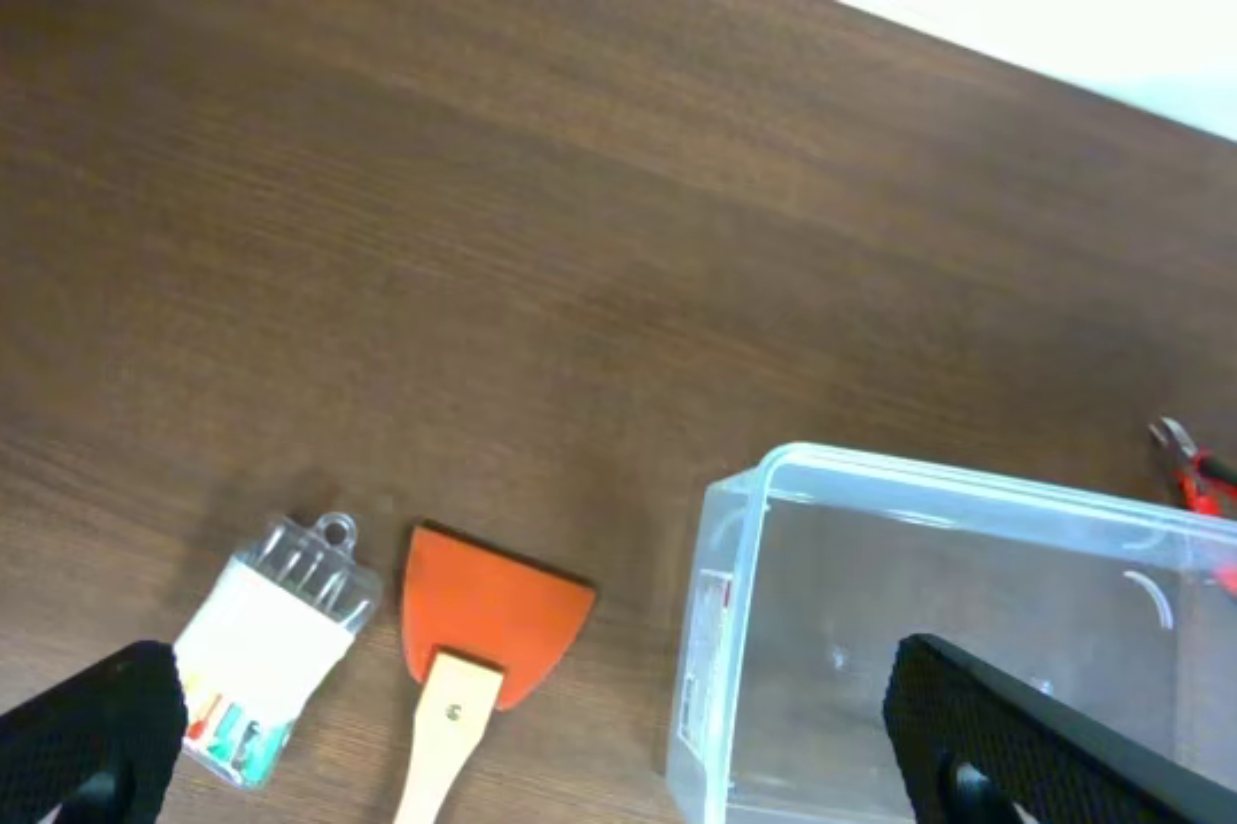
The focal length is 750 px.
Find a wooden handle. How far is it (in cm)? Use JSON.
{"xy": [460, 692], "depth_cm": 35.5}
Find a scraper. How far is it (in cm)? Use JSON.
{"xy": [496, 611], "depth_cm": 37.0}
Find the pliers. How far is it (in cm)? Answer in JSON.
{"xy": [1199, 473], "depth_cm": 43.7}
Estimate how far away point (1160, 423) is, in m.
0.44
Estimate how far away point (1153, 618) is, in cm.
42.3
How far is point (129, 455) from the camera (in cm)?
36.9
